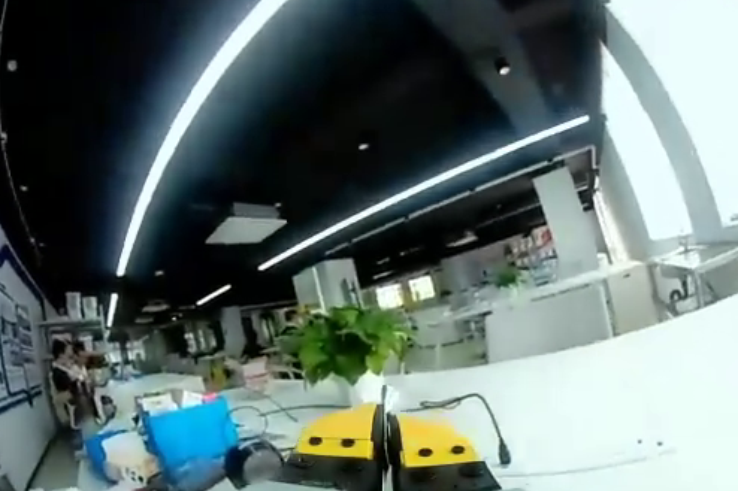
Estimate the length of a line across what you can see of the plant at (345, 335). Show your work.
True span ≈ 19.7 cm
Endpoints: (345, 306), (345, 378)
Span in the image = 378 − 306 = 72 px
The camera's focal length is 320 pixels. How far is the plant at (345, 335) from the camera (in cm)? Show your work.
Depth = focal length × true span ÷ span in the image = 320 × 19.7 ÷ 72 = 87.6 cm
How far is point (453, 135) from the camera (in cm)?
327.5
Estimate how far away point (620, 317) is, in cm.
220.7
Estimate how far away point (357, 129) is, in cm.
287.2
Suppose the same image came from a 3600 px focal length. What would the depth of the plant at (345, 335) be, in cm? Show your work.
Depth = focal length × true span ÷ span in the image = 3600 × 19.7 ÷ 72 = 985.0 cm
